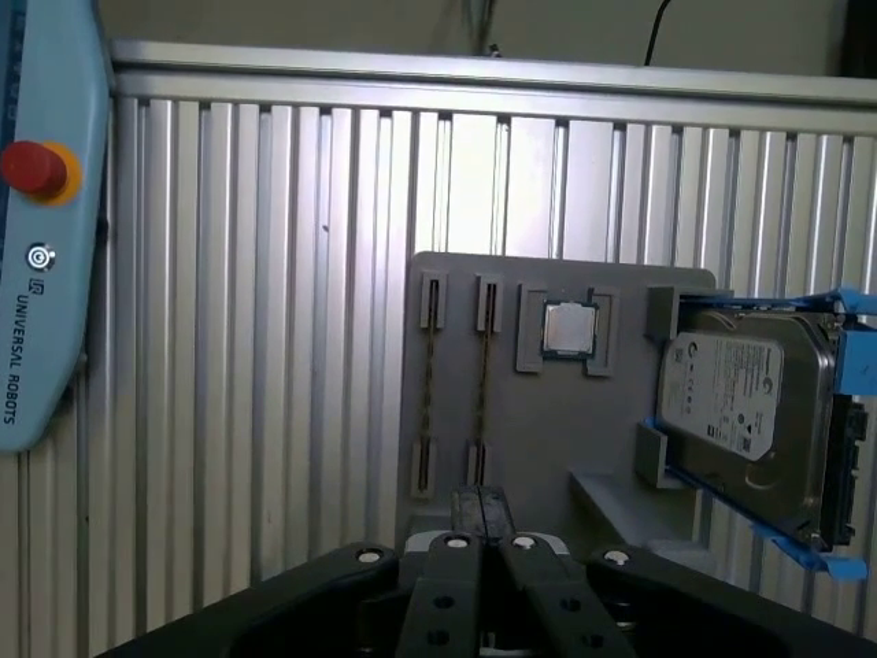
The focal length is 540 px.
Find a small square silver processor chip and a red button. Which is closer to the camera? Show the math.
Small square silver processor chip: pixel (570, 321), depth: about 35.1 cm
Red button: pixel (32, 167), depth: about 30.0 cm
Comparison: 30.0 < 35.1
Closer: red button
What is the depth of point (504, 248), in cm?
36.5
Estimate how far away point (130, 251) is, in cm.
35.9
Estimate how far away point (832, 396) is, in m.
0.219
